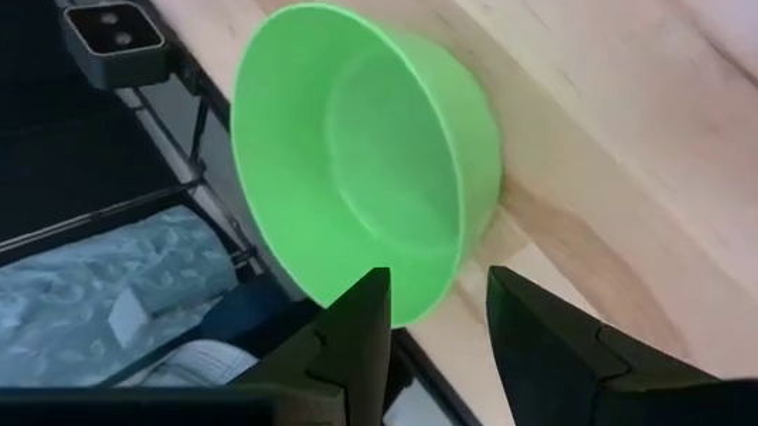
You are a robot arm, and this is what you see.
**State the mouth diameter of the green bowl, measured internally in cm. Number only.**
11.2

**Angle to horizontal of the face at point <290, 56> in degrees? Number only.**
73

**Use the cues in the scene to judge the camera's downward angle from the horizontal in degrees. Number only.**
41

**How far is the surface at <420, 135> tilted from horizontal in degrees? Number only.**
1

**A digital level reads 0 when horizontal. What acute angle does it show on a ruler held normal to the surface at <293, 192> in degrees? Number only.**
14

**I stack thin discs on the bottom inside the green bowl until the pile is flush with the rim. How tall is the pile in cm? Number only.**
4.5

